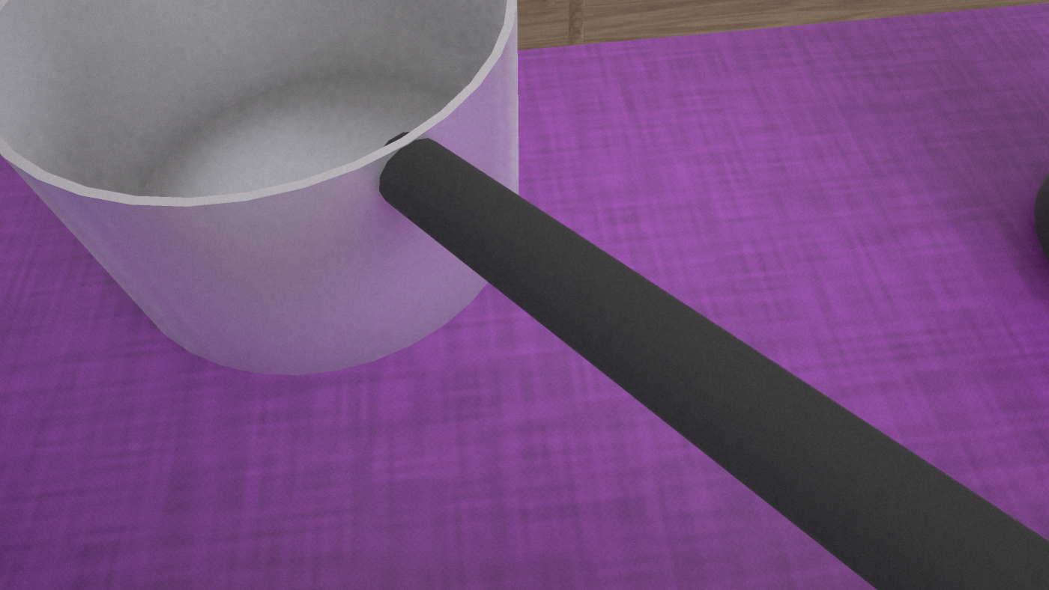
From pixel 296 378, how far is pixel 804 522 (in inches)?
7.58

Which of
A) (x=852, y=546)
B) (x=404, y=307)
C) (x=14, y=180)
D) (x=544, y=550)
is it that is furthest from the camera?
(x=14, y=180)

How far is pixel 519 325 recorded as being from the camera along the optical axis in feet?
0.901

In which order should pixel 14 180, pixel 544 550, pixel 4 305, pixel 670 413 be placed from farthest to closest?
1. pixel 14 180
2. pixel 4 305
3. pixel 544 550
4. pixel 670 413

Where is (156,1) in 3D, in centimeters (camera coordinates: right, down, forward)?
(-14.7, -11.7, 29.2)

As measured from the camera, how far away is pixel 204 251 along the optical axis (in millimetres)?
202

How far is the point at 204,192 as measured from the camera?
312 mm

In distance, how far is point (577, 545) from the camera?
0.228 metres

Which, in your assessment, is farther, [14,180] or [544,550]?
[14,180]

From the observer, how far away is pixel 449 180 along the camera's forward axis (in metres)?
0.183

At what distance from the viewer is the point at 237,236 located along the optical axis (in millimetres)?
197

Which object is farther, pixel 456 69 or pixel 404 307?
pixel 456 69

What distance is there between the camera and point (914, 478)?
0.374 ft

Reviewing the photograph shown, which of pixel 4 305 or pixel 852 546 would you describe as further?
pixel 4 305

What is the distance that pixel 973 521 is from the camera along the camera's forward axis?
0.355ft

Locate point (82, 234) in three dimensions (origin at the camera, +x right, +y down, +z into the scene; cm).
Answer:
(-13.0, -1.8, 21.5)

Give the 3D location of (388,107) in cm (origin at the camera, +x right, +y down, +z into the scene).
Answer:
(-6.3, -8.7, 33.9)

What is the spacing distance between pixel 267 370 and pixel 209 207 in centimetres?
9.3

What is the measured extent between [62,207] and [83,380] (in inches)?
3.59

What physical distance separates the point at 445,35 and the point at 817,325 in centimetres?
19.3

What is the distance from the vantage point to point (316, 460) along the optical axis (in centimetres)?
24.6

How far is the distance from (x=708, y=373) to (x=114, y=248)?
0.173 m
